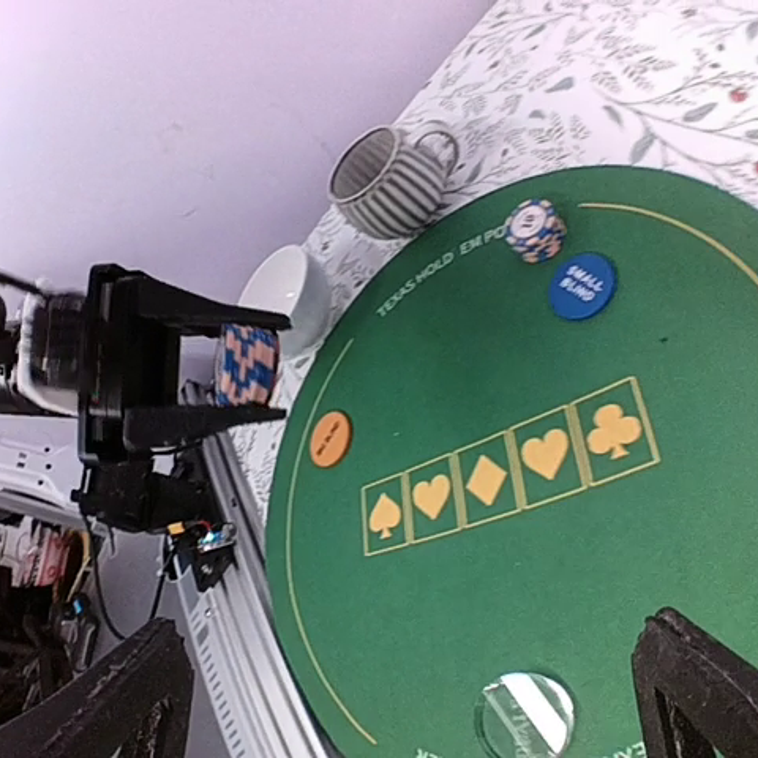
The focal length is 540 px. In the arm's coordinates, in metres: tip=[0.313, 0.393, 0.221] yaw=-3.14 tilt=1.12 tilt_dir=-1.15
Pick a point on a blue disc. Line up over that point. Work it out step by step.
Blue disc: at (583, 288)
Going straight down, the gripper lands at: (675, 629)
Error right in the picture ≈ -0.014 m
Error up in the picture ≈ 0.217 m
Picture right, in the arm's axes = (cos(yaw), sin(yaw)) = (cos(-3.14), sin(-3.14)) = (-1.000, -0.002)
Picture up, in the arm's axes = (-sin(yaw), cos(yaw)) = (0.002, -1.000)
Move = error right · picture right + error up · picture up = -0.014 · (-1.000, -0.002) + 0.217 · (0.002, -1.000) = (0.014, -0.217) m
Target = tip + move = (0.313, 0.393) + (0.014, -0.217) = (0.327, 0.176) m
Length of the move = √(0.014² + (-0.217)²) = 0.217 m
Already lined up (within 0.02 m)? 0.217 ≥ 0.02, so no
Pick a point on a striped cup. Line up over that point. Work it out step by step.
Striped cup: at (387, 182)
Going straight down, the gripper lands at: (675, 629)
Error right in the picture ≈ -0.128 m
Error up in the picture ≈ 0.352 m
Picture right, in the arm's axes = (cos(yaw), sin(yaw)) = (cos(-3.14), sin(-3.14)) = (-1.000, -0.002)
Picture up, in the arm's axes = (-sin(yaw), cos(yaw)) = (0.002, -1.000)
Move = error right · picture right + error up · picture up = -0.128 · (-1.000, -0.002) + 0.352 · (0.002, -1.000) = (0.129, -0.352) m
Target = tip + move = (0.313, 0.393) + (0.129, -0.352) = (0.442, 0.041) m
Length of the move = √(0.129² + (-0.352)²) = 0.375 m
Already lined up (within 0.02 m)? 0.375 ≥ 0.02, so no
